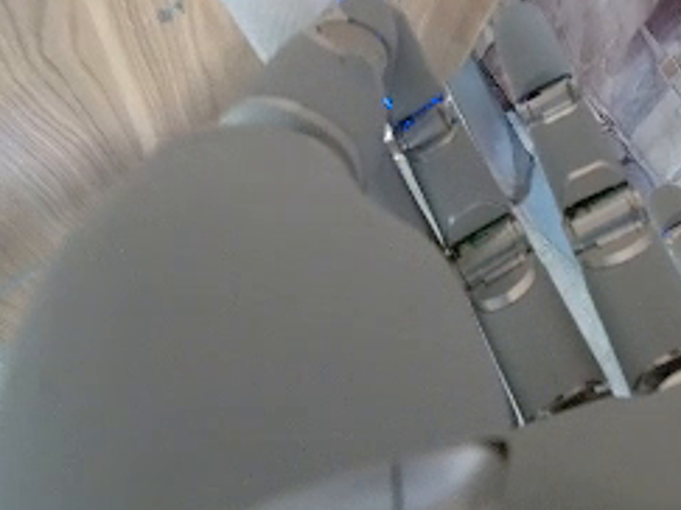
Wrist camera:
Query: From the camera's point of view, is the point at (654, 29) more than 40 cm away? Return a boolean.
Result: true
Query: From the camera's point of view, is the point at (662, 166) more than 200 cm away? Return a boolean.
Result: false
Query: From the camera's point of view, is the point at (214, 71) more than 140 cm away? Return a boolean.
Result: false
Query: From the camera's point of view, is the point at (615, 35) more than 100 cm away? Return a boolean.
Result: false
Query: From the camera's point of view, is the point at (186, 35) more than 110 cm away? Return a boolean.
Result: false
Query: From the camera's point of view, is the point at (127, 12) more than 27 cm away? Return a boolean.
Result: true
